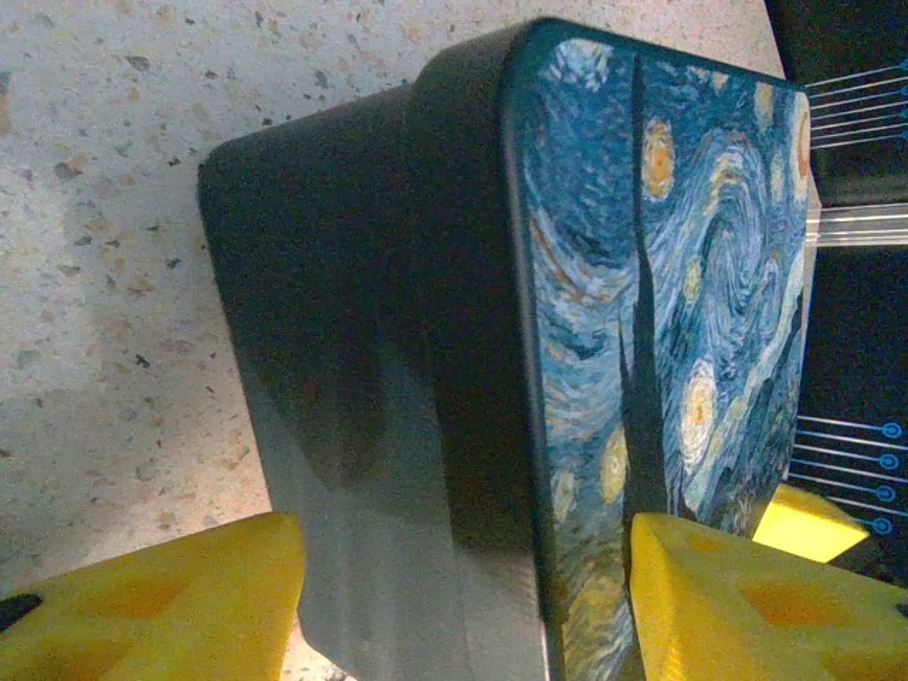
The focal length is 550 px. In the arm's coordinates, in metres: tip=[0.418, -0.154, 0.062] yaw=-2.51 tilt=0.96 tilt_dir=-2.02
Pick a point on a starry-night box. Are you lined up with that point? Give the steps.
Starry-night box: at (667, 284)
Going straight down, the gripper lands at: (461, 542)
Gap right in the image ≈ 0.025 m
Gap up in the image ≈ 0.043 m
Image right, in the arm's axes = (cos(yaw), sin(yaw)) = (cos(-2.51), sin(-2.51)) = (-0.807, -0.590)
Image up, in the arm's axes = (-sin(yaw), cos(yaw)) = (0.590, -0.807)
Move = gap right · image right + gap up · image up = 0.025 · (-0.807, -0.590) + 0.043 · (0.590, -0.807) = (0.005, -0.049) m
New position = tip + move = (0.418, -0.154) + (0.005, -0.049) = (0.423, -0.203) m
Length of the move = √(0.005² + (-0.049)²) = 0.049 m
Lined up (within 0.02 m)? 0.049 ≥ 0.02, so no
